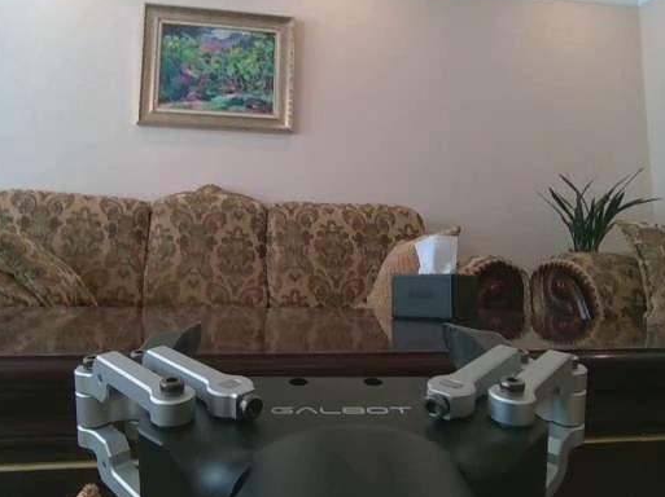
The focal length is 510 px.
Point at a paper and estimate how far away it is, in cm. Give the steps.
Position in the image: (438, 249)
Opposite edges: (436, 234), (436, 273)
Size in pixels = 273 - 234 = 39 px
True size ≈ 7.1 cm
Depth = focal length * true size / size in pixels = 510 * 7.1 / 39 = 92.8 cm
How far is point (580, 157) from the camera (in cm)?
287.7
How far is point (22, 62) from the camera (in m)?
2.468
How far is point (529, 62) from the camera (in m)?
2.909
